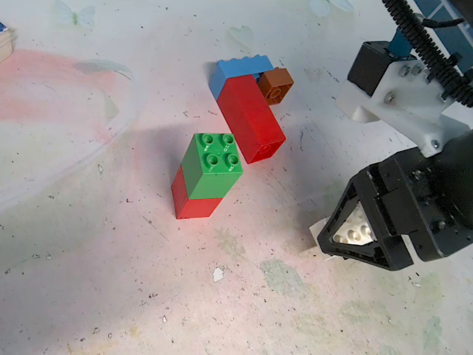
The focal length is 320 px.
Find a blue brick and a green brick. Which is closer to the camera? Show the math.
Blue brick: pixel (253, 65), depth ≈ 34.2 cm
Green brick: pixel (211, 163), depth ≈ 23.1 cm
Depths: 23.1 < 34.2
Closer to the camera: green brick
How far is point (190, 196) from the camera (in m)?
0.26
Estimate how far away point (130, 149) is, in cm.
30.2
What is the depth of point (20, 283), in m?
0.24
